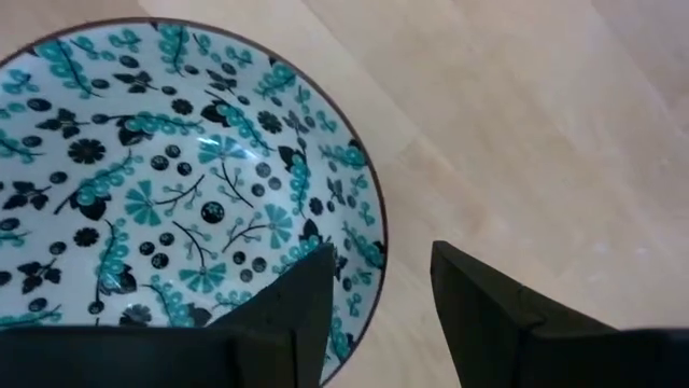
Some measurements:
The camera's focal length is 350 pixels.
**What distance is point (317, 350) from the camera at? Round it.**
8 centimeters

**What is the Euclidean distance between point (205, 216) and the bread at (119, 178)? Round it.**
I can't find the bread in this picture.

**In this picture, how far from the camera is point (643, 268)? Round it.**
17 centimeters

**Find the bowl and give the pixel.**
(163, 174)

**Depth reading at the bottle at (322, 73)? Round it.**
This image doesn't seem to have a bottle in it.

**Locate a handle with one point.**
I'd need a view that shows the handle, and this one doesn't.

